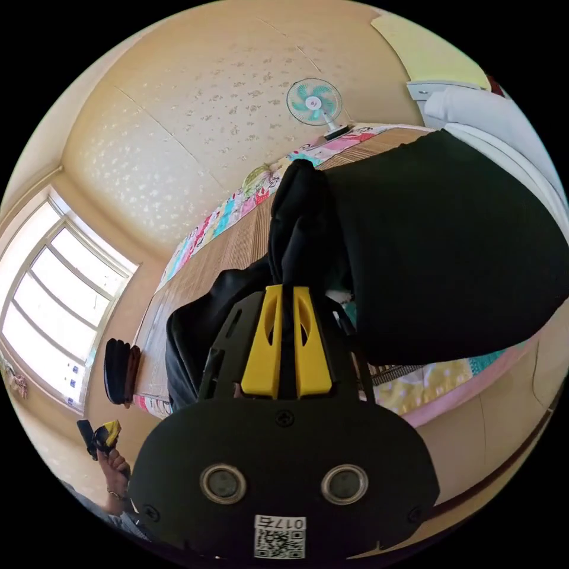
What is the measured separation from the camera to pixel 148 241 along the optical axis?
1494 millimetres

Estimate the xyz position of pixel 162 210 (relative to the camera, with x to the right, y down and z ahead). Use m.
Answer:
(-1.207, -0.791, 1.261)

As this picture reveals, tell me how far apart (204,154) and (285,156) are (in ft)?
2.131

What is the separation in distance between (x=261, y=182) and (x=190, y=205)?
2.738ft

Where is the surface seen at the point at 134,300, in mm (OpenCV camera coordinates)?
(-1540, 98, 1294)

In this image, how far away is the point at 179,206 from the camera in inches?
49.88

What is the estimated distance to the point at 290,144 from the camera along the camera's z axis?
0.954 metres

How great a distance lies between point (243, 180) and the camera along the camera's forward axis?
1.153 meters

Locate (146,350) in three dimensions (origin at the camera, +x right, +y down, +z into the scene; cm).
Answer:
(-67.8, 29.3, 61.8)

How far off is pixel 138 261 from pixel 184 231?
2.265ft

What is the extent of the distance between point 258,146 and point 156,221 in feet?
4.091

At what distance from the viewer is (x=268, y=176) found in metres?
0.871

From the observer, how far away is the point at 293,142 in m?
0.942

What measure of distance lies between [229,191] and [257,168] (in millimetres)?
349

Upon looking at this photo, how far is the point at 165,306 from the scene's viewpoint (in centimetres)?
73.8

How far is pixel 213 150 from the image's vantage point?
3.097 ft

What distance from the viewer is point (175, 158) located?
931 millimetres

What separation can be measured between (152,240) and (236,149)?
1.365 m
